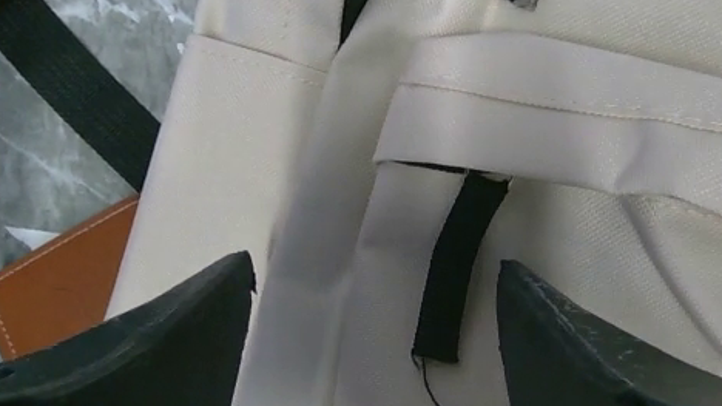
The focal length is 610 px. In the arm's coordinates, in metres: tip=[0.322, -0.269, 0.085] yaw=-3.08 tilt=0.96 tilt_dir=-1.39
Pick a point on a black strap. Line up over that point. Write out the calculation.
Black strap: at (480, 198)
Where the gripper would land: (373, 273)
Error right in the image ≈ 0.027 m
Error up in the image ≈ 0.017 m
Image right, in the arm's axes = (cos(yaw), sin(yaw)) = (cos(-3.08), sin(-3.08)) = (-0.998, -0.062)
Image up, in the arm's axes = (-sin(yaw), cos(yaw)) = (0.062, -0.998)
Move = error right × image right + error up × image up = 0.027 × (-0.998, -0.062) + 0.017 × (0.062, -0.998) = (-0.026, -0.019) m
New position = tip + move = (0.322, -0.269) + (-0.026, -0.019) = (0.296, -0.288) m
Distance to move = √((-0.026)² + (-0.019)²) = 0.032 m
Lined up before the move (within 0.02 m)? 0.032 ≥ 0.02, so no
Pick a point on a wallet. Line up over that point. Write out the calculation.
Wallet: at (48, 297)
Where the gripper would land: (373, 273)
Error right in the image ≈ -0.132 m
Error up in the image ≈ -0.015 m
Image right, in the arm's axes = (cos(yaw), sin(yaw)) = (cos(-3.08), sin(-3.08)) = (-0.998, -0.062)
Image up, in the arm's axes = (-sin(yaw), cos(yaw)) = (0.062, -0.998)
Move = error right × image right + error up × image up = -0.132 × (-0.998, -0.062) + (-0.015) × (0.062, -0.998) = (0.131, 0.023) m
New position = tip + move = (0.322, -0.269) + (0.131, 0.023) = (0.453, -0.246) m
Distance to move = √(0.131² + 0.023²) = 0.133 m
Lined up before the move (within 0.02 m)? 0.133 ≥ 0.02, so no
